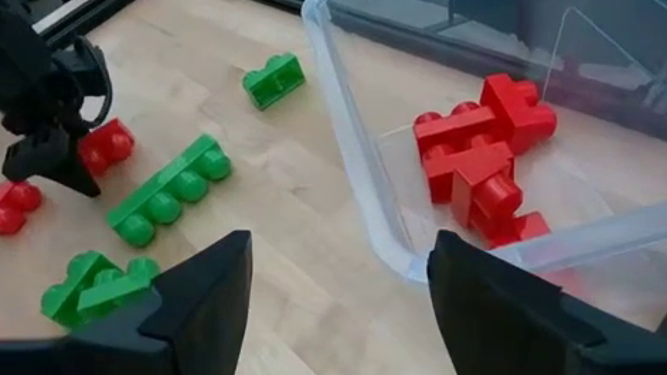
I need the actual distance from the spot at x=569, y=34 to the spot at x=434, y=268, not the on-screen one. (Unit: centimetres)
29.8
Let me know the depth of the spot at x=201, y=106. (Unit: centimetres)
53.1
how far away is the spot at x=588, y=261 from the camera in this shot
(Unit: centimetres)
17.3
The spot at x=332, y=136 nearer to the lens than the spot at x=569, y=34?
No.
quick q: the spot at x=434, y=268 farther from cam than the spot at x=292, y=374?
No.
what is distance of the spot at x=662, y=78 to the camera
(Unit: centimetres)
26.5
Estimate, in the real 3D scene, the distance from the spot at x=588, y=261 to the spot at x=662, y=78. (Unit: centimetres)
15.6
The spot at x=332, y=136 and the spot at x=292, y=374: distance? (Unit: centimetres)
22.2
